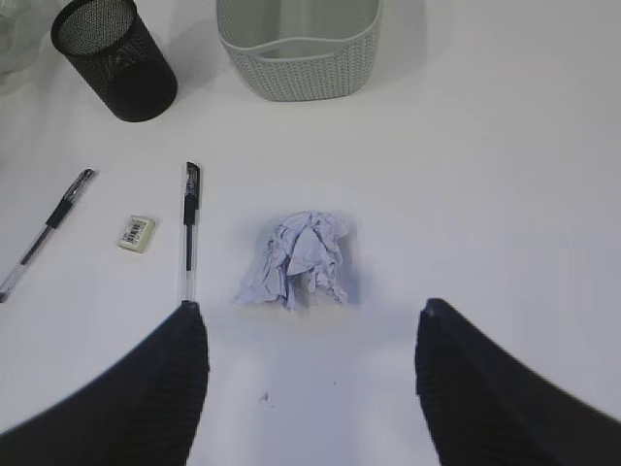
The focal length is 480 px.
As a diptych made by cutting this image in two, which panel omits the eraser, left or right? Right
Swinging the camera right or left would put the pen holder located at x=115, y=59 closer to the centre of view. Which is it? Left
